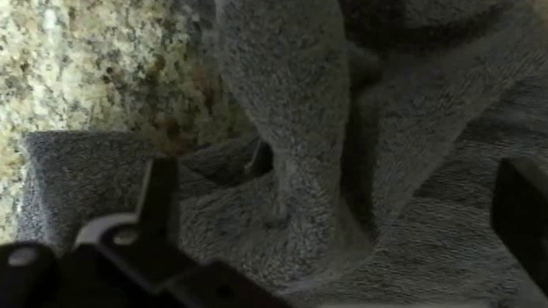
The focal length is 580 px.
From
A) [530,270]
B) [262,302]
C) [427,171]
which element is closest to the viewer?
[262,302]

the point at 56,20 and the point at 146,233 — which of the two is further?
the point at 56,20

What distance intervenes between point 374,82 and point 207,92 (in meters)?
0.099

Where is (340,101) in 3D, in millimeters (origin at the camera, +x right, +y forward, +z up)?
(26, 235, 21)

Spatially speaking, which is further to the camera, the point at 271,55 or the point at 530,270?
the point at 271,55

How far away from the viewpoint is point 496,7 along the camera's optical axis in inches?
11.11

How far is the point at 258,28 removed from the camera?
0.223 m

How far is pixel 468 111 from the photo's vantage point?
10.80 inches

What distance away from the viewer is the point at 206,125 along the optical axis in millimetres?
340

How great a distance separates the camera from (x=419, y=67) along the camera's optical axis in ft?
0.943

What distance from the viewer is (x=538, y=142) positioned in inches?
11.45

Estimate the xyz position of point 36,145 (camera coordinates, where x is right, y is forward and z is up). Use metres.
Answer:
(-0.128, 0.304, 0.005)

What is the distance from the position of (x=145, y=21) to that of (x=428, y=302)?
21.7 cm

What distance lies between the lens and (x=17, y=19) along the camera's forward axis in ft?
1.084

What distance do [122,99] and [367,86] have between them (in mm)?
143

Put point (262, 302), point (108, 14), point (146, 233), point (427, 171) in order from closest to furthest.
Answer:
point (262, 302), point (146, 233), point (427, 171), point (108, 14)

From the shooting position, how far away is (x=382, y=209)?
0.873 ft

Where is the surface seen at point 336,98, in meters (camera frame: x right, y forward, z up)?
(0.025, 0.233, 0.022)

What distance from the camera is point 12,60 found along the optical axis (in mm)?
335

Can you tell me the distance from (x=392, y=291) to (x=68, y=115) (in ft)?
0.683

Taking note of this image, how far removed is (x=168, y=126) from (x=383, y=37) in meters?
0.132

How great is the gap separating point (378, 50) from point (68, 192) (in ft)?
0.575

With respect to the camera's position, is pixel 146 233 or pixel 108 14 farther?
pixel 108 14
